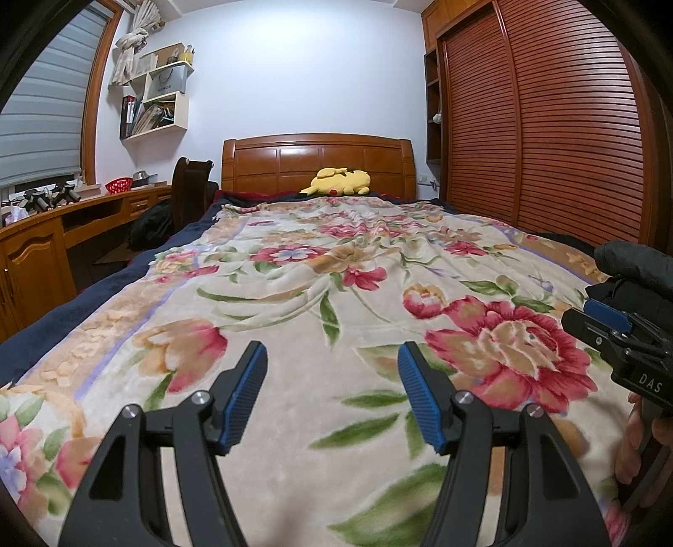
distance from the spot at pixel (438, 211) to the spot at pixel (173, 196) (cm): 142.8
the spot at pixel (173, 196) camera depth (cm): 103.4
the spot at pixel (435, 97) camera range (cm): 163.7
